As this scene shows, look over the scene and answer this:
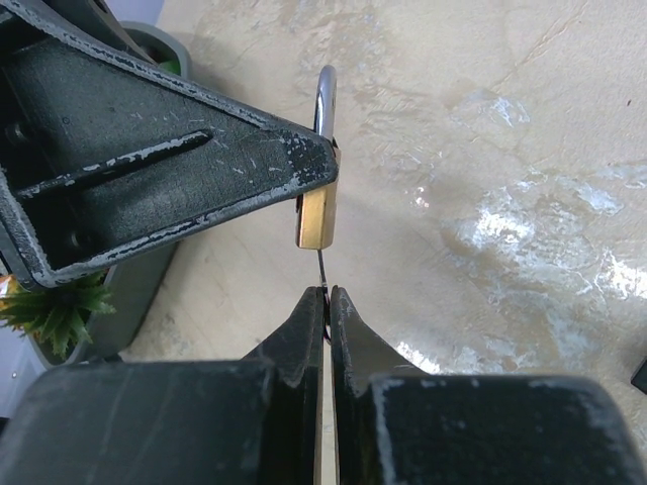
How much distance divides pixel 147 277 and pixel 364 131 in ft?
0.83

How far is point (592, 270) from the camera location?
195 mm

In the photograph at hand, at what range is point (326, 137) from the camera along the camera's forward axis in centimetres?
11.7

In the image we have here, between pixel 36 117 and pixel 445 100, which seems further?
pixel 445 100

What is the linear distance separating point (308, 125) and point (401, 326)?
0.585ft

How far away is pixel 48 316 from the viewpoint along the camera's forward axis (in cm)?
34.9

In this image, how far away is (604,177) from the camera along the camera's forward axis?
19.9cm

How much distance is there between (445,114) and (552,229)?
100 mm

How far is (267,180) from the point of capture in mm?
111

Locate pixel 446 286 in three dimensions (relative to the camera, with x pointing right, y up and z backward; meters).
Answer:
(0.069, -0.023, -0.237)

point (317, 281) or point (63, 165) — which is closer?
point (63, 165)

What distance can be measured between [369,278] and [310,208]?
0.16m

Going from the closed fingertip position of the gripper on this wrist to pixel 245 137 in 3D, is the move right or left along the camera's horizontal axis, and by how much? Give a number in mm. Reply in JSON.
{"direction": "left", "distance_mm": 22}

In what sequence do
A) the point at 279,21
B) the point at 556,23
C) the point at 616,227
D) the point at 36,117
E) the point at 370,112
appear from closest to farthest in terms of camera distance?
the point at 36,117
the point at 616,227
the point at 556,23
the point at 370,112
the point at 279,21

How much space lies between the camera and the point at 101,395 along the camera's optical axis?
33mm

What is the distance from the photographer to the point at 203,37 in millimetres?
442

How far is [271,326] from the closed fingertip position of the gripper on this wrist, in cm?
17.6

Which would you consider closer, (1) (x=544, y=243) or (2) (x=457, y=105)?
(1) (x=544, y=243)

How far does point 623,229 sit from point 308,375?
190 millimetres

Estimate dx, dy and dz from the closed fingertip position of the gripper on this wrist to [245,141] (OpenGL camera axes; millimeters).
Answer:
(-22, 47, 41)

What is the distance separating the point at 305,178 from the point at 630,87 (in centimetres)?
19.1

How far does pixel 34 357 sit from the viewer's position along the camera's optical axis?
1.811 feet

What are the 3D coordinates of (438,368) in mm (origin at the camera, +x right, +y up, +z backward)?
(62, -70, -232)

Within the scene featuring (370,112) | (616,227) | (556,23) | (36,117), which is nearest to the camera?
(36,117)

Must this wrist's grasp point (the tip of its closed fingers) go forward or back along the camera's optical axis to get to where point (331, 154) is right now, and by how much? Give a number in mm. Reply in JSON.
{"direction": "back", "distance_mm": 39}

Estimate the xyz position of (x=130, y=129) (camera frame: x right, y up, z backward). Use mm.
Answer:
(-54, 32, -107)

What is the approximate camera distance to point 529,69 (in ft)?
0.75
